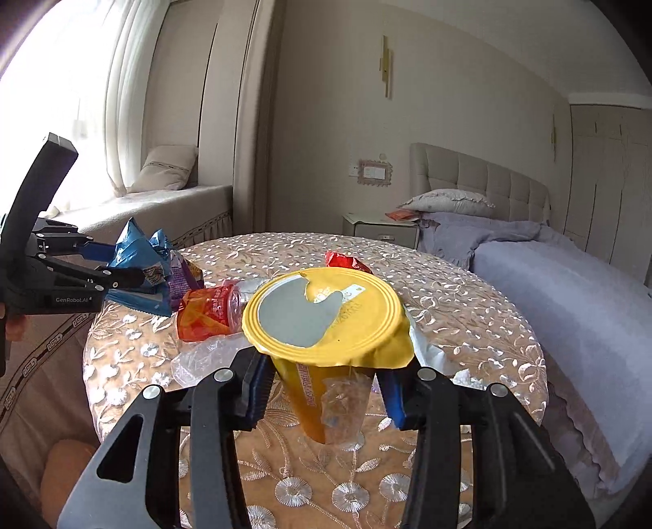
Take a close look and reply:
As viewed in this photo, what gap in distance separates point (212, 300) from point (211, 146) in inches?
54.73

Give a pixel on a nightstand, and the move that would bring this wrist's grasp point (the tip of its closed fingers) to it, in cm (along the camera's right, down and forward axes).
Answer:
[381, 228], offset (37.1, -29.1, 147.9)

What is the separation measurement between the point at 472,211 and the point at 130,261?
179.9 centimetres

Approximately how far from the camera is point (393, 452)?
150mm

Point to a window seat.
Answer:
(163, 208)

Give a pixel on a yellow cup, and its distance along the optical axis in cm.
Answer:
[326,326], 8.0 cm

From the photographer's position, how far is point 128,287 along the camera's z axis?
0.543ft

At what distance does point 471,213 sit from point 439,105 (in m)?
0.998

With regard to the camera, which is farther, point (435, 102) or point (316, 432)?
point (435, 102)

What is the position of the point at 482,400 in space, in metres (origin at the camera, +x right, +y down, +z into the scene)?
(0.051, 0.043, 0.061)

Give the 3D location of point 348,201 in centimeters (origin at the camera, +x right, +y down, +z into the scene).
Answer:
(18.1, -50.0, 186.3)

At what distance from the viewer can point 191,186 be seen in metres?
1.333

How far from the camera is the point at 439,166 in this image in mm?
1725

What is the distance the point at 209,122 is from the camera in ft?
3.941

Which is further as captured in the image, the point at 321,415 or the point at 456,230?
the point at 456,230

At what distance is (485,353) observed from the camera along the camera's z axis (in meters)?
0.260

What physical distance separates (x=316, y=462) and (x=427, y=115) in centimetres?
221.8

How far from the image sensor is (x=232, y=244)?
0.616m

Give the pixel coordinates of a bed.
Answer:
[550, 285]

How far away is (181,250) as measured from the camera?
551 mm
